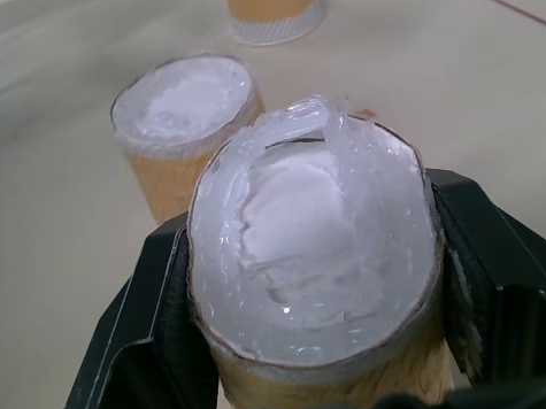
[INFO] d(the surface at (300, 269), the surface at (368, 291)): 1 cm.
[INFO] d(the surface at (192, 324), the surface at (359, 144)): 4 cm.
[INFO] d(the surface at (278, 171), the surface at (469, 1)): 31 cm.
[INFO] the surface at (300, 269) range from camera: 7 cm.
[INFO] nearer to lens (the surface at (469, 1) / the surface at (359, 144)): The surface at (359, 144).
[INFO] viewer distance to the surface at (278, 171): 9 cm.
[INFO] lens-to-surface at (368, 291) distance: 7 cm.
